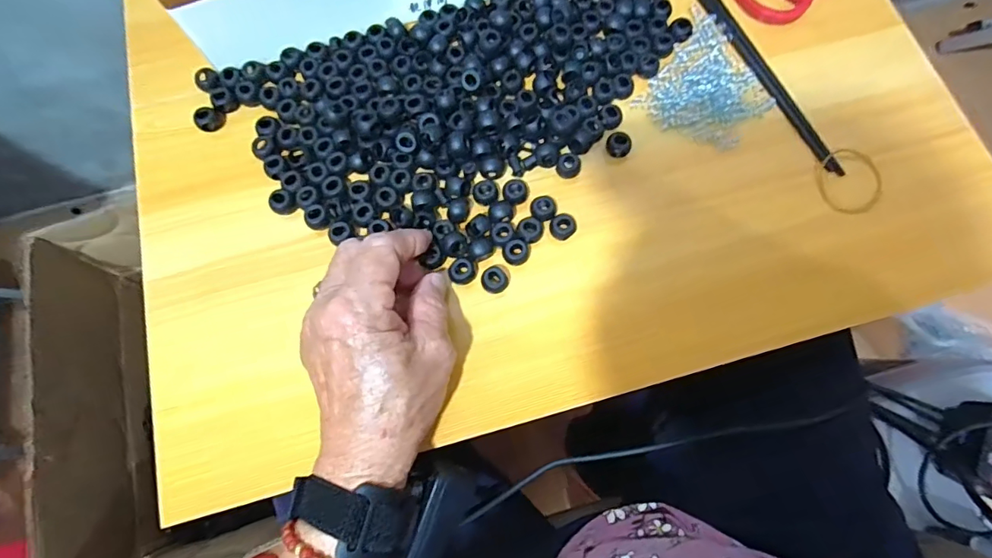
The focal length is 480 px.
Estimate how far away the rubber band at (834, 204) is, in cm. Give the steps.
Edges: (814, 180), (883, 181)
True size ≈ 4.8 cm
Apparent size = √((883 - 814)² + (181 - 180)²) = 69 px
Depth = focal length · true size / apparent size = 480 · 4.8 / 69 = 33.4 cm
